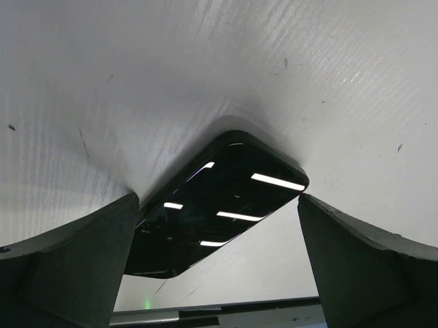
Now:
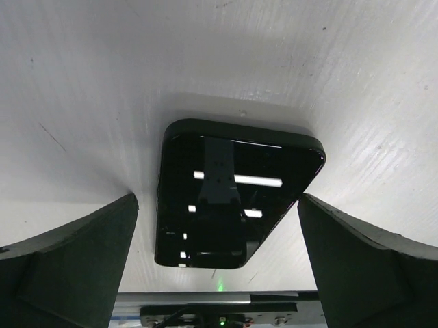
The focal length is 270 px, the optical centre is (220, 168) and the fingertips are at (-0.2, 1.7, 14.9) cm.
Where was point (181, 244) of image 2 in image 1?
[151, 246]
